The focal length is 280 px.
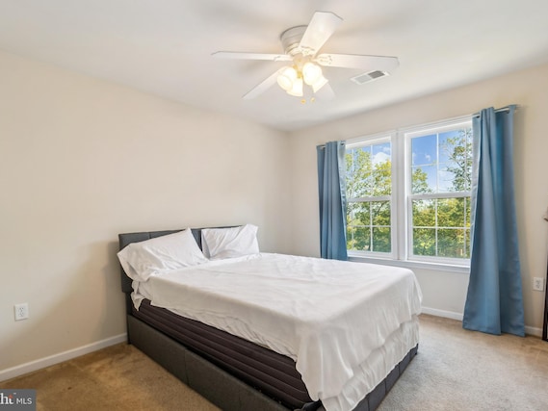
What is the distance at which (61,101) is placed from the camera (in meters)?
2.37

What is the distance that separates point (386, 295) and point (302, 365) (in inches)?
32.9

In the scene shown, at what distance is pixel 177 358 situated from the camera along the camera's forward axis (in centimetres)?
195

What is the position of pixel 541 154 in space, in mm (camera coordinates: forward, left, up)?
(2480, -2416, 459)

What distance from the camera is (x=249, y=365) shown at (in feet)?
4.90

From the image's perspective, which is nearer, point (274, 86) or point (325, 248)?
point (274, 86)

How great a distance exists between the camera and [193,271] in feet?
7.94

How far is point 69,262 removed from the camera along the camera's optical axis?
2.39m

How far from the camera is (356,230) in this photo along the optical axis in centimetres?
384

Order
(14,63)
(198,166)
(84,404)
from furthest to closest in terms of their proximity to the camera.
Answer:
1. (198,166)
2. (14,63)
3. (84,404)

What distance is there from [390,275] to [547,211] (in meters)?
1.69

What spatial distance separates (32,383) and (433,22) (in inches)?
148

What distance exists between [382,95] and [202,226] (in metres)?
2.53

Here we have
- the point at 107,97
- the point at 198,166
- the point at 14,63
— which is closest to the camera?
the point at 14,63

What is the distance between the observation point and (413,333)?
2.11 meters

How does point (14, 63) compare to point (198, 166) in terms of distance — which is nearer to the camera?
point (14, 63)

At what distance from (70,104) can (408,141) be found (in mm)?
3486

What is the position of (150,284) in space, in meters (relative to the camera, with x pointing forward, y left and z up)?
(2.31, 1.02, -0.65)

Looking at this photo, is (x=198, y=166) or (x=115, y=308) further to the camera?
(x=198, y=166)

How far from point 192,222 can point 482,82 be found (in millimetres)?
3376

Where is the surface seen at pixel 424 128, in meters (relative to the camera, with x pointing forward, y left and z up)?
(3.15, -1.71, 0.88)

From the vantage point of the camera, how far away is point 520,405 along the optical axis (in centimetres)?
164

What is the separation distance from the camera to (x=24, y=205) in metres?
2.19
